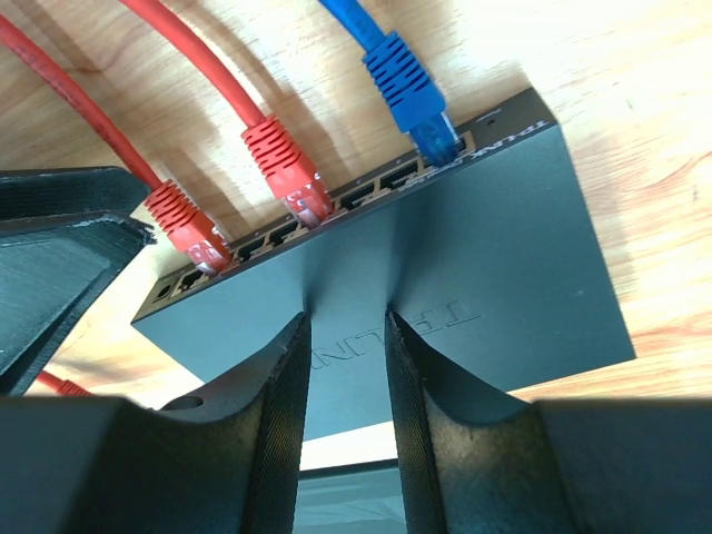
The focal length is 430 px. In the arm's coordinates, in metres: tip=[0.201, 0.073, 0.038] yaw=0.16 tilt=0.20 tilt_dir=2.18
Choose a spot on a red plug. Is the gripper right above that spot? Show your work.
Red plug: at (290, 172)
Going straight down, the gripper lands at: (347, 323)
Gap right in the picture ≈ -0.017 m
Gap up in the picture ≈ 0.052 m
Picture right, in the arm's axes = (cos(yaw), sin(yaw)) = (cos(0.16), sin(0.16)) = (0.987, 0.159)
Picture up, in the arm's axes = (-sin(yaw), cos(yaw)) = (-0.159, 0.987)
Move = gap right · picture right + gap up · picture up = -0.017 · (0.987, 0.159) + 0.052 · (-0.159, 0.987) = (-0.025, 0.049) m
New position = tip + move = (0.201, 0.073) + (-0.025, 0.049) = (0.176, 0.122) m
Length of the move = √((-0.025)² + 0.049²) = 0.055 m
Lined up (within 0.02 m)? 0.055 ≥ 0.02, so no
